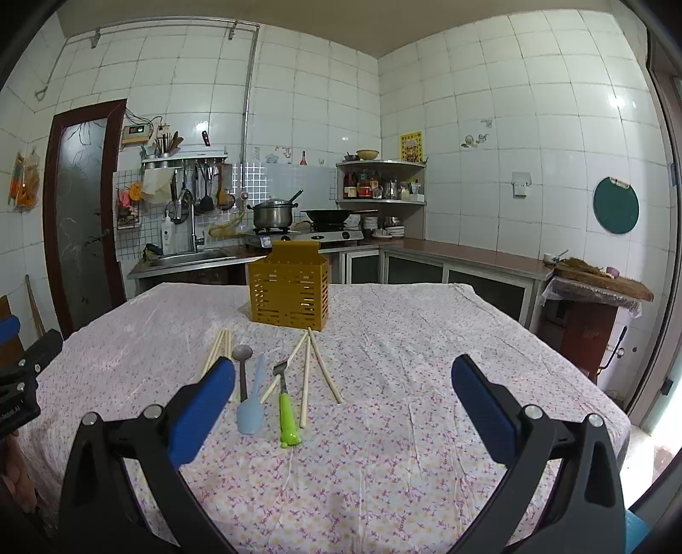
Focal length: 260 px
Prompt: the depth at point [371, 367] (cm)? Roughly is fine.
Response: 39 cm

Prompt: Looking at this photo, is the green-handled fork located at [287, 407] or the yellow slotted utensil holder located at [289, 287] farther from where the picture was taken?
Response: the yellow slotted utensil holder

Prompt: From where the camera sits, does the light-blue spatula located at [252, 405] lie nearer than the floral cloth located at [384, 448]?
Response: no

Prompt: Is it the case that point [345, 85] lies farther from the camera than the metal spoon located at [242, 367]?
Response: yes

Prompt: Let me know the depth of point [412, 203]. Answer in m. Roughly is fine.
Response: 2.14 m

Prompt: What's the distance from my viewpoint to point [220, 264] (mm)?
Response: 1173 mm

